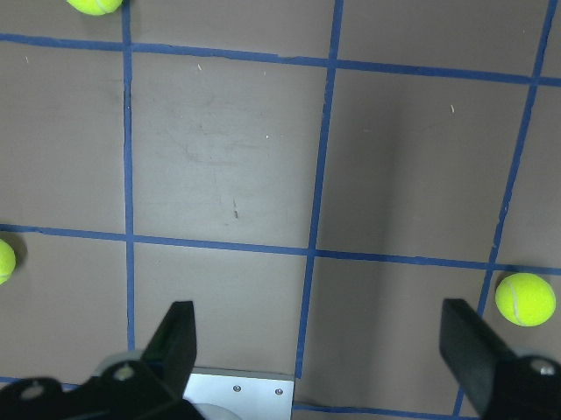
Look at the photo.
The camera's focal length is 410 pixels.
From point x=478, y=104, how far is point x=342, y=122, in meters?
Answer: 0.16 metres
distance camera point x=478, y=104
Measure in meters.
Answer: 0.48 metres
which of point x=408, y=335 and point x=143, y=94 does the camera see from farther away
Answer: point x=408, y=335
